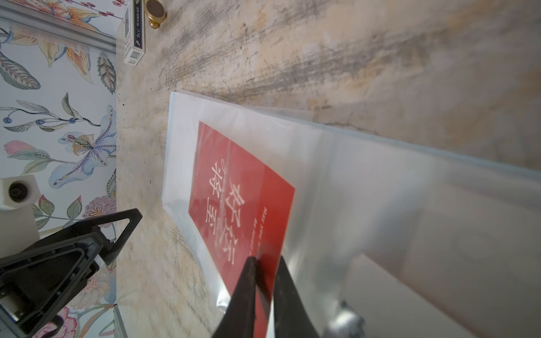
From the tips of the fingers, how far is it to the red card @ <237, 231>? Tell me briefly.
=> Straight-line range from the fingertips to the red card @ <237, 231>: 32 mm.
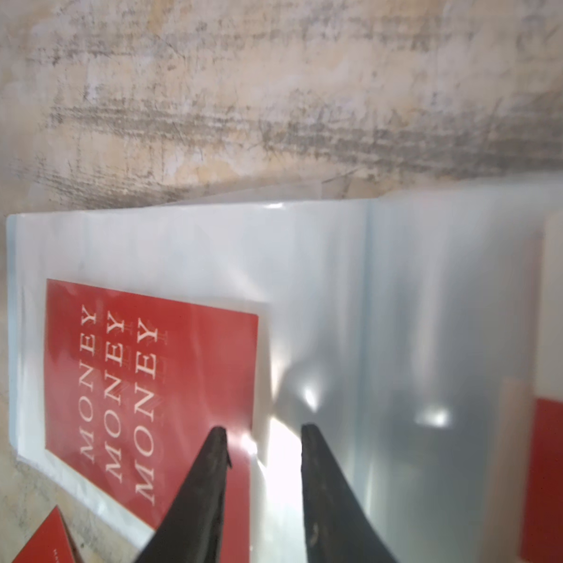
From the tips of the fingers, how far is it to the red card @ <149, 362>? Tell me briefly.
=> Straight-line range from the fingertips to the red card @ <149, 362>: 69 mm.
